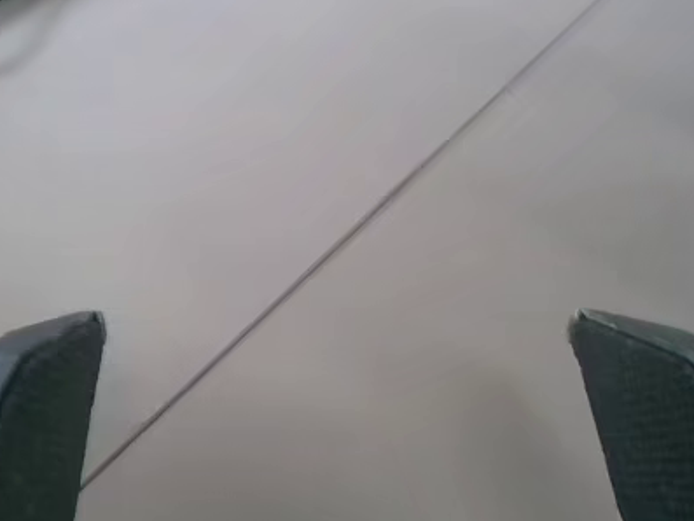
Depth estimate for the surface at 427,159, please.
Around 6.6 inches.

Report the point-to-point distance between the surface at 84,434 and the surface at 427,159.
Straight line: 4.3 inches.

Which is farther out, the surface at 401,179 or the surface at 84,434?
The surface at 401,179 sits farther back.

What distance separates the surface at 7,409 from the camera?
Maybe 2.4 inches.

